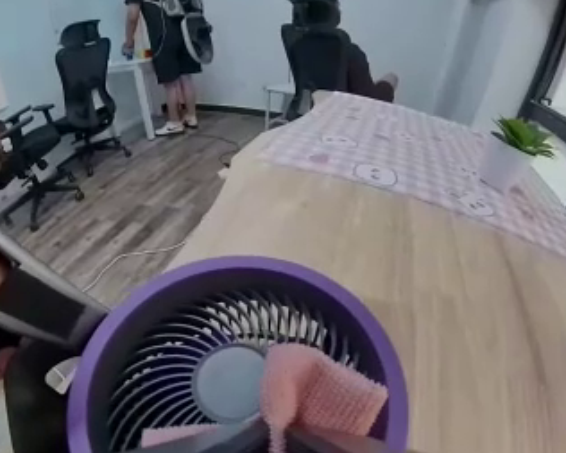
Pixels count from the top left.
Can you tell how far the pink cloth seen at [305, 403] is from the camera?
9.4 cm
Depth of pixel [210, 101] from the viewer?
329.8 cm
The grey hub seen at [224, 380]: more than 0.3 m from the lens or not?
no
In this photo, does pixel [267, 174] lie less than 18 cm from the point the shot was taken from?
no
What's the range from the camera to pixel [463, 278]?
27.9 cm
